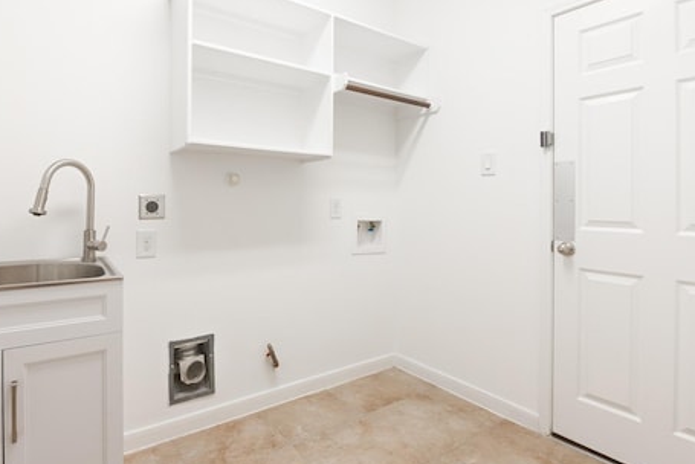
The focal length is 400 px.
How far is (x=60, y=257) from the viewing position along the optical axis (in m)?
1.57

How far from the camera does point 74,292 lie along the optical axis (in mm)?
1186

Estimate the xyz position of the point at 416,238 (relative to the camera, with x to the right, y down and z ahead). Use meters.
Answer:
(0.44, 0.03, 2.66)

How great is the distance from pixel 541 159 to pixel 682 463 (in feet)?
4.33

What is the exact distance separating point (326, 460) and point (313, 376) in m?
0.64

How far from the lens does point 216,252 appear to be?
200 centimetres

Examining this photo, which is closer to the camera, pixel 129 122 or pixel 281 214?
pixel 129 122

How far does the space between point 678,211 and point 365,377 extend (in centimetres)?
185

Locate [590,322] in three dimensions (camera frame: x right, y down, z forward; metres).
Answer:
(1.09, 0.40, 1.93)

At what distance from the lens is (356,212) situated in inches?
101

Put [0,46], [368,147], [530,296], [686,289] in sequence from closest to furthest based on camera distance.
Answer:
1. [0,46]
2. [686,289]
3. [530,296]
4. [368,147]

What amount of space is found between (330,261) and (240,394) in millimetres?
882

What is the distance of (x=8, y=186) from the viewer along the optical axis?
4.77ft

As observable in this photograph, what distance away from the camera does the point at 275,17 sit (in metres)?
1.99

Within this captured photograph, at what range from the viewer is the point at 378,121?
2.62 meters

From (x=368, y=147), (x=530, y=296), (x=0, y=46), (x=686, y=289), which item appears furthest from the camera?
(x=368, y=147)

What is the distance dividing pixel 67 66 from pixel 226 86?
0.69 metres

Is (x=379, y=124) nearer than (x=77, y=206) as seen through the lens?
No

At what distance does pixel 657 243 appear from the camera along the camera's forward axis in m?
1.71

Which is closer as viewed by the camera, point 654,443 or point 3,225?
point 3,225

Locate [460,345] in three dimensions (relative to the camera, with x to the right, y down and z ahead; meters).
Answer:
(0.65, 0.65, 2.45)

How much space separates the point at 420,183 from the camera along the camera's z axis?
2.59m

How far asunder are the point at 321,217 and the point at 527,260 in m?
1.13
